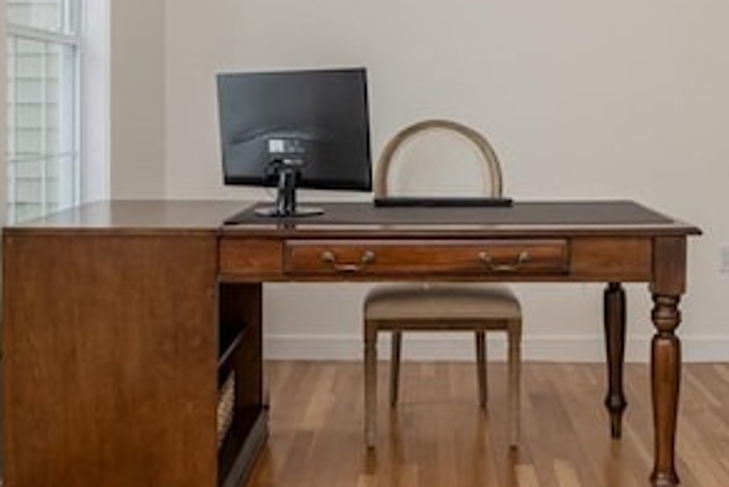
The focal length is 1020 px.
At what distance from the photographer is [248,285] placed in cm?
325

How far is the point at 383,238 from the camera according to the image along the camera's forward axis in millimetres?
2545

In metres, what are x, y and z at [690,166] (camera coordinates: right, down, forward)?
(1.37, -0.33, 4.20)

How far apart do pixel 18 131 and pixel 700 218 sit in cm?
271

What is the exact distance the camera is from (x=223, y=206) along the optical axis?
3.12 meters

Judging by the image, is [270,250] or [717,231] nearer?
[270,250]

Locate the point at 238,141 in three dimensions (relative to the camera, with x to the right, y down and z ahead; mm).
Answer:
(-357, -294, 2893)

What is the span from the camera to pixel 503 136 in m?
4.21

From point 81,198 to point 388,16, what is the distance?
1507mm

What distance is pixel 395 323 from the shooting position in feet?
10.3

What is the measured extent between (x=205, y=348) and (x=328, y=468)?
73 cm

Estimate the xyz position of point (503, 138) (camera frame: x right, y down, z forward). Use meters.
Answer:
(0.58, -0.44, 4.21)

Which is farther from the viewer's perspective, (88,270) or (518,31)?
(518,31)

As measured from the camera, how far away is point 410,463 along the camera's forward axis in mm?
3089

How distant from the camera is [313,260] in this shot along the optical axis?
2.56 metres

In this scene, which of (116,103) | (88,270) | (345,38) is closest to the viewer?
(88,270)

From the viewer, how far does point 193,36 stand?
4.25m

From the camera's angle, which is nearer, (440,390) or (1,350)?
(1,350)

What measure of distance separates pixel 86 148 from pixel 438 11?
1.57 metres

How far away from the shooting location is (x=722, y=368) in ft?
13.7

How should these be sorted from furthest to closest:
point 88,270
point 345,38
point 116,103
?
1. point 345,38
2. point 116,103
3. point 88,270

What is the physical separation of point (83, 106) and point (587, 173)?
2.04 metres

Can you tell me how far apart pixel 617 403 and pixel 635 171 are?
124 cm
